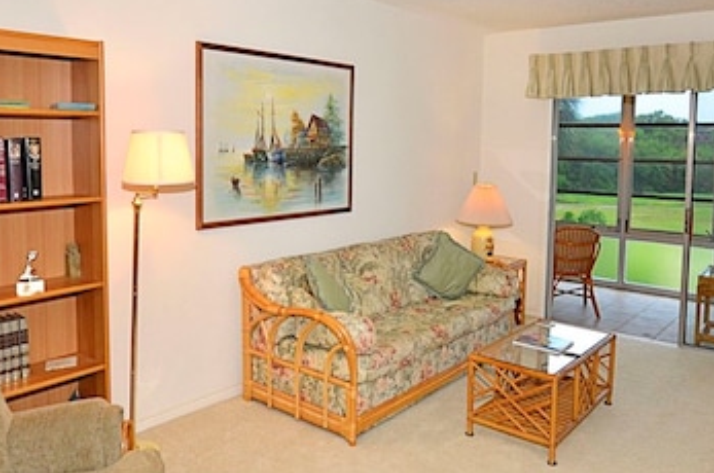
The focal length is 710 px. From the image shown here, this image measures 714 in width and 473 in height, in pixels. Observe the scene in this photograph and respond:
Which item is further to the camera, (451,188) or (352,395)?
(451,188)

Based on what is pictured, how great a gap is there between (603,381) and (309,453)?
2125 millimetres

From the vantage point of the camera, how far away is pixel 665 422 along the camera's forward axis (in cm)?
427

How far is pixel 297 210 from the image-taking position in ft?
16.1

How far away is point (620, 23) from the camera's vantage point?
6.07 m

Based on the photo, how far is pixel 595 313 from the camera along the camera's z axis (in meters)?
6.84

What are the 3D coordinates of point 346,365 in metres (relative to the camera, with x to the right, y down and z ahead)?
(-0.06, 0.71, 3.93)

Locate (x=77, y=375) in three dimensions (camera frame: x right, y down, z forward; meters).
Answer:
(-1.34, 0.67, 3.40)

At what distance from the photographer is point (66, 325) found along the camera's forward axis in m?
3.67

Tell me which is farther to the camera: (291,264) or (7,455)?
(291,264)

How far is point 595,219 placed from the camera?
7347mm

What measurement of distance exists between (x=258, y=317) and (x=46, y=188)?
1.45 meters

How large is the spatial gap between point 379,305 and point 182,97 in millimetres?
1947

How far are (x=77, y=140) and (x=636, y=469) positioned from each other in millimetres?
3303

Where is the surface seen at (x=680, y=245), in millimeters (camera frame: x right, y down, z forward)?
(3043, 92, 6714)

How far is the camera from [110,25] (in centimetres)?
370

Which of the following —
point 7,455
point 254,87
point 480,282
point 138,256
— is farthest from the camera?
point 480,282

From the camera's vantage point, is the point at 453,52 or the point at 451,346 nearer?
the point at 451,346

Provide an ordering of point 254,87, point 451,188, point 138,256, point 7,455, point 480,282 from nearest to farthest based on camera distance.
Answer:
point 7,455
point 138,256
point 254,87
point 480,282
point 451,188

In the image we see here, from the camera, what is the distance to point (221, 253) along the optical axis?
4.41 m

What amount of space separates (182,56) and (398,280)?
7.32 ft

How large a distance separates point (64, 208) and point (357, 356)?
1.70 metres

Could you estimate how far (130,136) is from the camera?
11.9 feet
